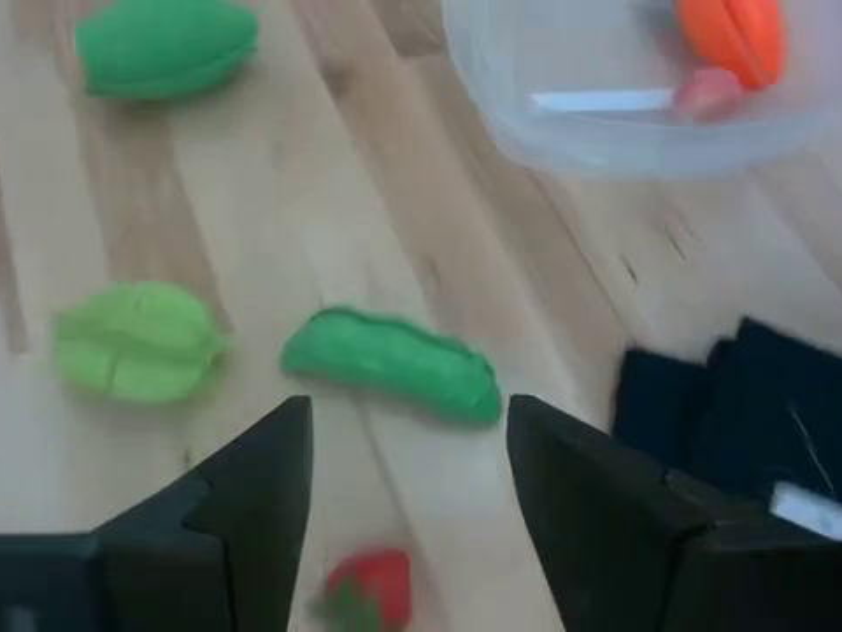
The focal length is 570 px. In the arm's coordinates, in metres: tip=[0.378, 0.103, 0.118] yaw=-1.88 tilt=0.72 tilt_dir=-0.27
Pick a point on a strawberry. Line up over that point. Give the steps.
Strawberry: at (365, 590)
Spot straight below the gripper: (395, 479)
Gap right in the image ≈ -0.012 m
Gap up in the image ≈ -0.039 m
Image right, in the arm's axes = (cos(yaw), sin(yaw)) = (cos(-1.88), sin(-1.88)) = (-0.304, -0.953)
Image up, in the arm's axes = (-sin(yaw), cos(yaw)) = (0.953, -0.304)
Move = gap right · image right + gap up · image up = -0.012 · (-0.304, -0.953) + (-0.039) · (0.953, -0.304) = (-0.034, 0.023) m
Goal = tip + move = (0.378, 0.103) + (-0.034, 0.023) = (0.344, 0.126) m
Distance to move = √((-0.034)² + 0.023²) = 0.041 m
Lined up before the move (within 0.02 m)? 0.041 ≥ 0.02, so no
